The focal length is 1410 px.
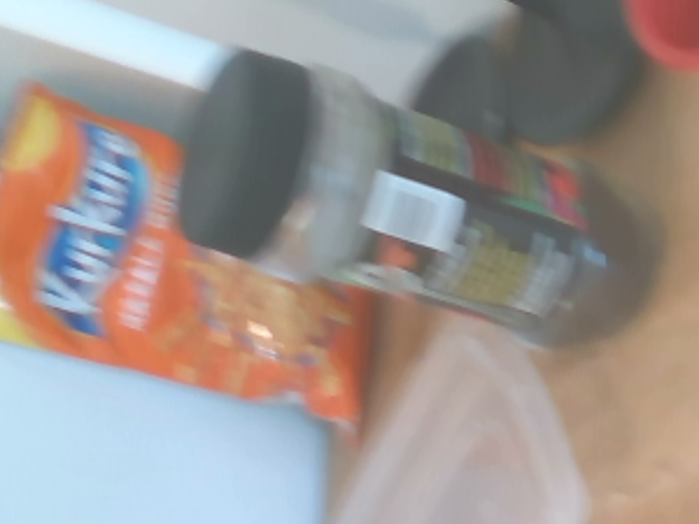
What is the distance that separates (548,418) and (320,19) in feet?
0.854

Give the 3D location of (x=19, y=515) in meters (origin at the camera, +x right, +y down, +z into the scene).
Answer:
(-0.147, 0.114, 0.657)

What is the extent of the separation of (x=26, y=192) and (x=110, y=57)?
137mm

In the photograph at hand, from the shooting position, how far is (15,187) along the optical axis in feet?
2.347

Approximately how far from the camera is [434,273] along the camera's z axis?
1.507 ft

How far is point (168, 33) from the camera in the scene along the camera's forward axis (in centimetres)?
60.6

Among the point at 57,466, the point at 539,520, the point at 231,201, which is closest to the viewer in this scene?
the point at 231,201

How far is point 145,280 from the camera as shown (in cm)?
71.0

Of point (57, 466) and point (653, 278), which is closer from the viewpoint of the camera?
point (653, 278)

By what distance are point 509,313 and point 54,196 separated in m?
0.314

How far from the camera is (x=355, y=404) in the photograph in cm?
67.9

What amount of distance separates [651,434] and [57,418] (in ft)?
1.076

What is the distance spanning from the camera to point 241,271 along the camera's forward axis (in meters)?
0.699

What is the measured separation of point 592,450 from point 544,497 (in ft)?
0.081

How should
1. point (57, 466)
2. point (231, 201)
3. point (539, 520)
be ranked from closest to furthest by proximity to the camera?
point (231, 201)
point (539, 520)
point (57, 466)

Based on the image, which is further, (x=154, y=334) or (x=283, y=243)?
(x=154, y=334)

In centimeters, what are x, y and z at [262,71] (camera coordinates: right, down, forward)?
(-2.7, -6.0, 44.4)

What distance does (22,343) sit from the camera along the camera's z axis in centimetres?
70.5

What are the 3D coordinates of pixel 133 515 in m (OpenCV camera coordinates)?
(-0.100, 0.118, 0.677)

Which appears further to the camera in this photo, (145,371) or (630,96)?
(145,371)

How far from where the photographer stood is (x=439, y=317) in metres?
0.626

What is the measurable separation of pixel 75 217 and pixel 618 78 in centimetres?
30.8

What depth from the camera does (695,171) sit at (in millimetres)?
480
